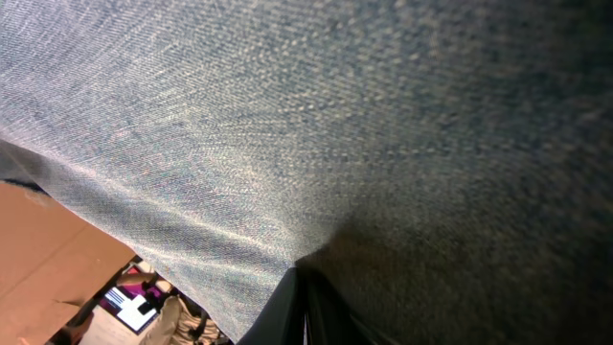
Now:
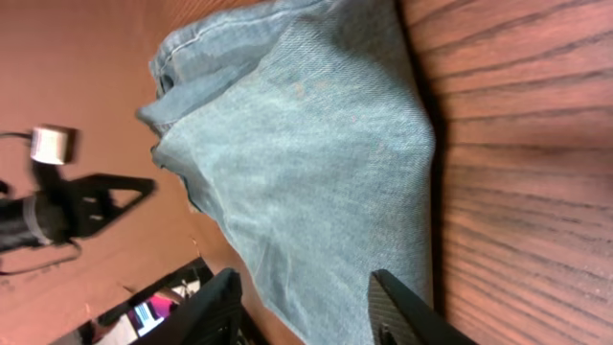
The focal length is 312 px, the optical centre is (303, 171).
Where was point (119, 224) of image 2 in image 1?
[23, 236]
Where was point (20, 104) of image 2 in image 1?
out of view
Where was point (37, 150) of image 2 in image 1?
out of view
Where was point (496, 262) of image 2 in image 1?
out of view
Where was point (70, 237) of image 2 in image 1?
out of view
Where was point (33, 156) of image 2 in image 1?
out of view
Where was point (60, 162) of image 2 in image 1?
out of view
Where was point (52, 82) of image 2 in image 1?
out of view
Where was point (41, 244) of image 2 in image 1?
out of view
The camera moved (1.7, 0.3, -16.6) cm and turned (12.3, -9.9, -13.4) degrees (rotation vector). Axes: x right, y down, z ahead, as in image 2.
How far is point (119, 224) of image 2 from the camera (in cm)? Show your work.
Match in image 1: (23, 236)
Lens distortion: small
With the camera's turn undone = (23, 236) rotated by (-12.3, 9.9, 13.4) degrees = (85, 239)
Disparity in x = 85 - 119 = -34 px
Pixels from centre = 85 - 303 = -218 px
Depth = (focal length · move right - pixels from centre · move ahead) / disparity = (312 · 1.7 - (-218) · (-16.6)) / (-34) = (530.4 - 3618.8) / (-34) = -3088.4 / (-34) = 90.8 cm
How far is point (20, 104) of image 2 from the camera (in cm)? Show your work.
Match in image 1: out of view, so can't triangulate
Depth by eye ≈ 73.6 cm
